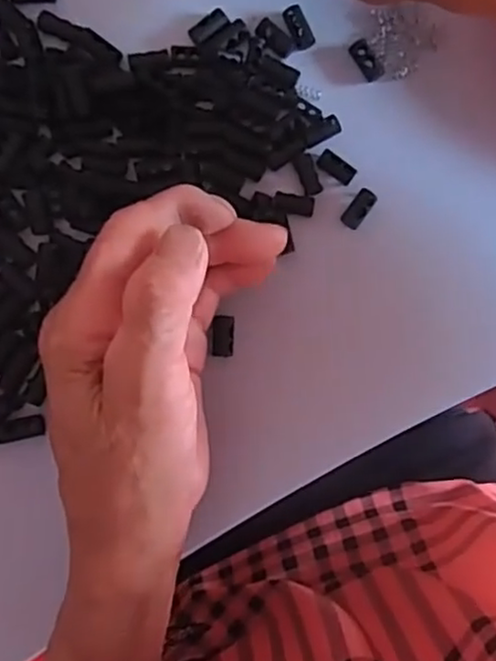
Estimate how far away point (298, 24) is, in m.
0.299
